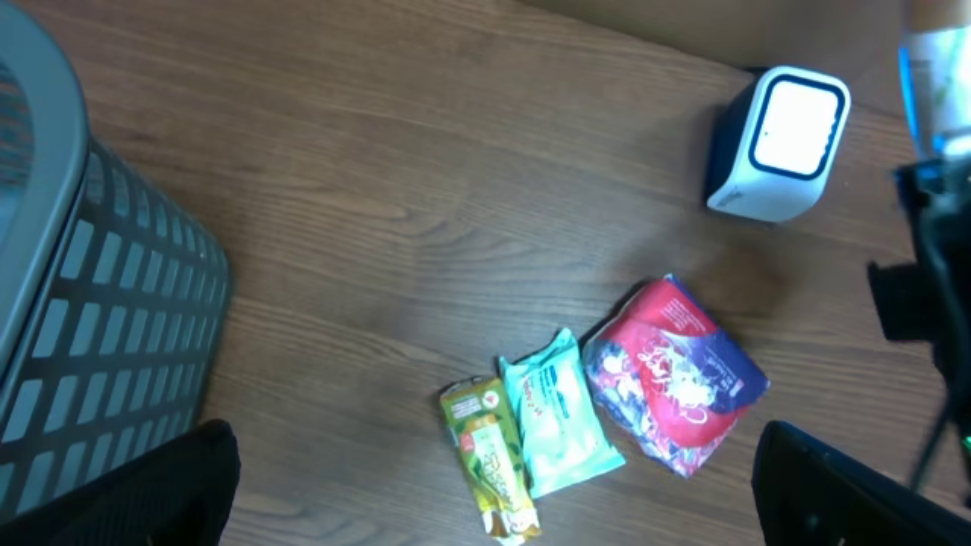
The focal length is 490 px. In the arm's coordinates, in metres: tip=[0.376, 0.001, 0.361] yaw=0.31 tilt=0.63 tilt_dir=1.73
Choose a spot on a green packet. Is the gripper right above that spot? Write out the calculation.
Green packet: pixel (474, 401)
Going straight down, the gripper lands at: (442, 378)
Offset right in the image: about 0.026 m
Offset up in the image: about -0.018 m
Image right, in the arm's axes = (cos(yaw), sin(yaw)) = (cos(0.31), sin(0.31)) = (0.952, 0.305)
Image up, in the arm's axes = (-sin(yaw), cos(yaw)) = (-0.305, 0.952)
Move = offset right * image right + offset up * image up = 0.026 * (0.952, 0.305) + (-0.018) * (-0.305, 0.952) = (0.030, -0.009) m
New position = tip + move = (0.376, 0.001) + (0.030, -0.009) = (0.406, -0.008) m
Length of the move = sqrt(0.030^2 + (-0.009)^2) = 0.031 m
Lined up (within 0.02 m)? 0.031 >= 0.02, so no
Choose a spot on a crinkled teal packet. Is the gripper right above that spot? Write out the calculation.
Crinkled teal packet: pixel (571, 454)
Going straight down, the gripper lands at: (442, 378)
Offset right in the image: about 0.113 m
Offset up in the image: about -0.064 m
Image right, in the arm's axes = (cos(yaw), sin(yaw)) = (cos(0.31), sin(0.31)) = (0.952, 0.305)
Image up, in the arm's axes = (-sin(yaw), cos(yaw)) = (-0.305, 0.952)
Move = offset right * image right + offset up * image up = 0.113 * (0.952, 0.305) + (-0.064) * (-0.305, 0.952) = (0.127, -0.026) m
New position = tip + move = (0.376, 0.001) + (0.127, -0.026) = (0.503, -0.025) m
Length of the move = sqrt(0.127^2 + (-0.026)^2) = 0.130 m
Lined up (within 0.02 m)? 0.130 >= 0.02, so no
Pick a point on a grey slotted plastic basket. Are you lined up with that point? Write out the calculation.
Grey slotted plastic basket: pixel (116, 287)
Going straight down, the gripper lands at: (442, 378)
Offset right in the image: about -0.175 m
Offset up in the image: about 0.053 m
Image right, in the arm's axes = (cos(yaw), sin(yaw)) = (cos(0.31), sin(0.31)) = (0.952, 0.305)
Image up, in the arm's axes = (-sin(yaw), cos(yaw)) = (-0.305, 0.952)
Move = offset right * image right + offset up * image up = -0.175 * (0.952, 0.305) + 0.053 * (-0.305, 0.952) = (-0.183, -0.003) m
New position = tip + move = (0.376, 0.001) + (-0.183, -0.003) = (0.193, -0.002) m
Length of the move = sqrt((-0.183)^2 + (-0.003)^2) = 0.183 m
Lined up (within 0.02 m)? 0.183 >= 0.02, so no
